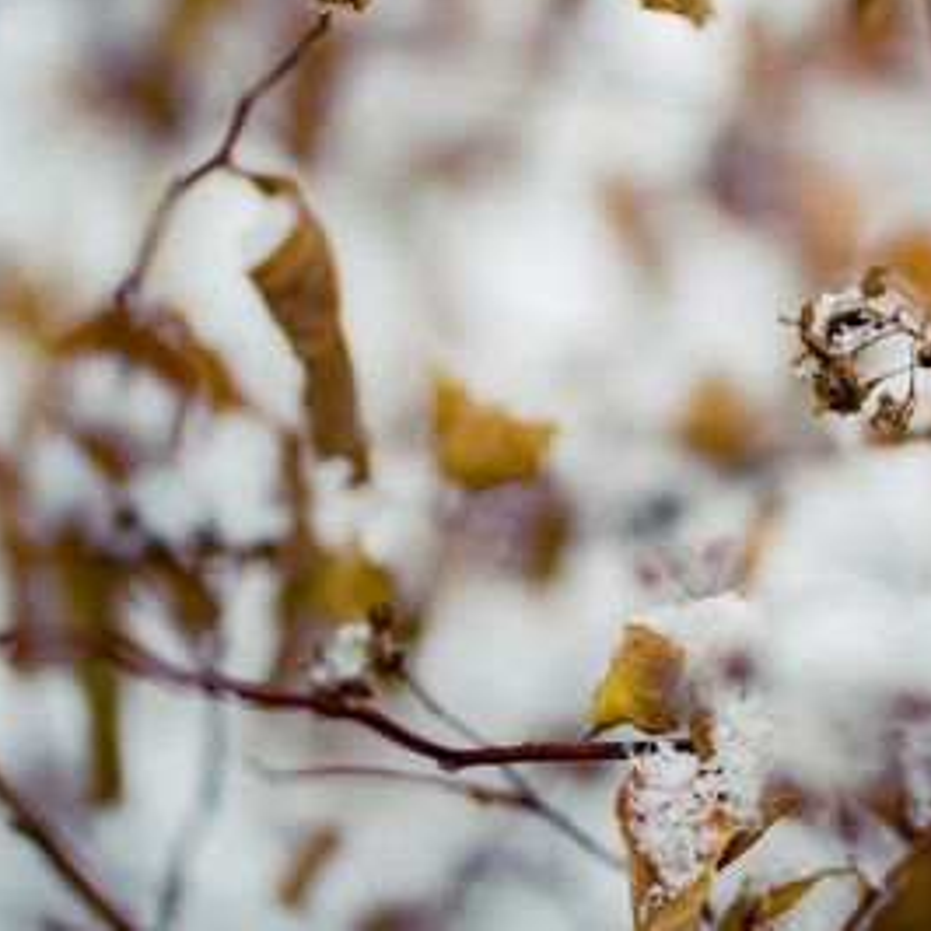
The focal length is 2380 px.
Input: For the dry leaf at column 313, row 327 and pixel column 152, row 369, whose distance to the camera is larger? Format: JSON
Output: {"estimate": "pixel column 152, row 369"}
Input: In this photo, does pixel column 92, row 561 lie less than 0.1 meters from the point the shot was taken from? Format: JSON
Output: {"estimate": false}
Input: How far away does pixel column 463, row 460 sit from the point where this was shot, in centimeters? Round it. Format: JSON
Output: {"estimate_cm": 29}
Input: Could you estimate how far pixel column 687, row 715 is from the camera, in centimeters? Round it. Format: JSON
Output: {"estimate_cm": 24}
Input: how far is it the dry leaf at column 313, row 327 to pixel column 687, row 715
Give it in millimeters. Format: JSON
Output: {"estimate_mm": 62}
